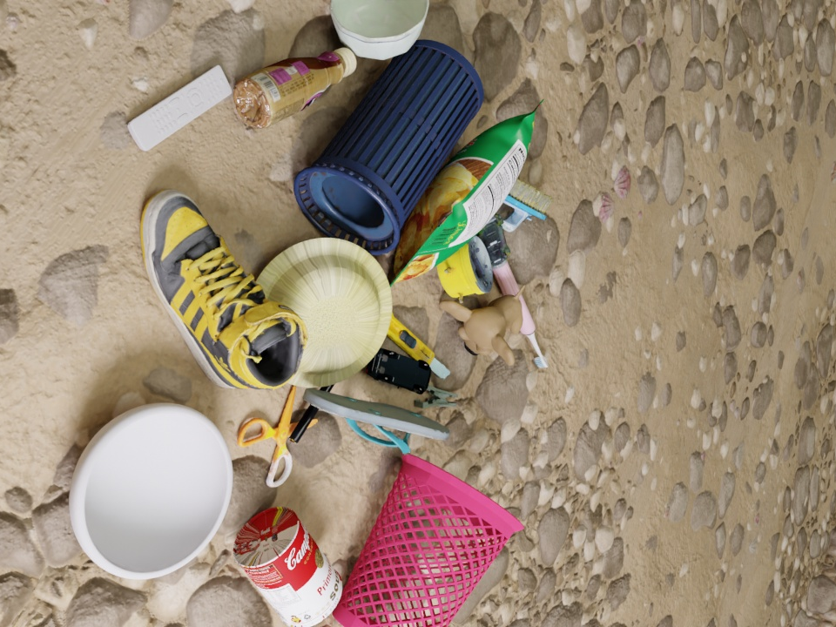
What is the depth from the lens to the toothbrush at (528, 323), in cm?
125.3
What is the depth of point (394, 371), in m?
1.057
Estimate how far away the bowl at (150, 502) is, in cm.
81.8
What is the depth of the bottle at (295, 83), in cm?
91.3
